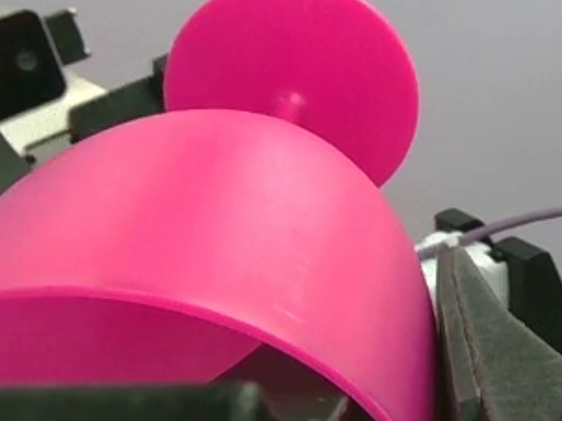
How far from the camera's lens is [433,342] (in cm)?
11.3

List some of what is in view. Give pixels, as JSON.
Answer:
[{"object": "wine glass", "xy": [173, 238]}]

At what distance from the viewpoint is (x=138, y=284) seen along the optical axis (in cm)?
9.1

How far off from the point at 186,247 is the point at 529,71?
78.9cm

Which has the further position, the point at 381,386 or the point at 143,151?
the point at 143,151

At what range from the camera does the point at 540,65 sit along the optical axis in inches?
32.28

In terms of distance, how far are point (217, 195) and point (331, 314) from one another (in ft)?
0.088

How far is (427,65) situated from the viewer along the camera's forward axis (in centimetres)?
82.9

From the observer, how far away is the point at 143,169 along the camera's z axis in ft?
0.385

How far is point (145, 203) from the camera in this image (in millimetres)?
108

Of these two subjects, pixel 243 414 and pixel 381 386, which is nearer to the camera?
pixel 243 414

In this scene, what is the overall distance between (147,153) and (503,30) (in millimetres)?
759

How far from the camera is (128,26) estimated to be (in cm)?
83.8

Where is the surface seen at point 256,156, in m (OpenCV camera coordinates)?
(-0.003, -0.008, 0.126)

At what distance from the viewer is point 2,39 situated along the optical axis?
35.2 cm

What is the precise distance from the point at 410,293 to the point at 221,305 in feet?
0.121

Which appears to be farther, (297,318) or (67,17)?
(67,17)

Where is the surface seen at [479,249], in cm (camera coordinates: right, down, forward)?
(12.9, 2.5, 50.8)
